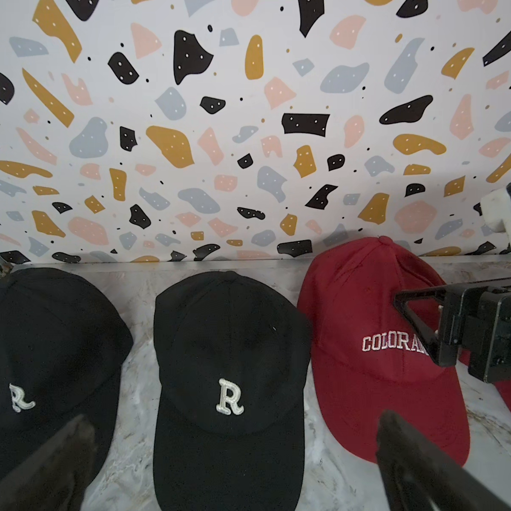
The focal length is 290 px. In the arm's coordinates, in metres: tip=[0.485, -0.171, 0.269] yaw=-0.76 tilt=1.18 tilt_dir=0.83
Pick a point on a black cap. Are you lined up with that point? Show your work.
Black cap: pixel (227, 345)
Where the gripper would land, going straight down: (247, 494)
Gap right in the picture ≈ -0.014 m
Gap up in the picture ≈ 0.106 m
Picture right, in the arm's axes = (cos(yaw), sin(yaw)) = (cos(-0.76), sin(-0.76)) = (0.725, -0.689)
Picture up, in the arm's axes = (-sin(yaw), cos(yaw)) = (0.689, 0.725)
Move = gap right × picture right + gap up × picture up = -0.014 × (0.725, -0.689) + 0.106 × (0.689, 0.725) = (0.063, 0.086) m
New position = tip + move = (0.485, -0.171) + (0.063, 0.086) = (0.548, -0.085) m
Distance to move = √(0.063² + 0.086²) = 0.107 m
Lined up (within 0.02 m)? 0.107 ≥ 0.02, so no
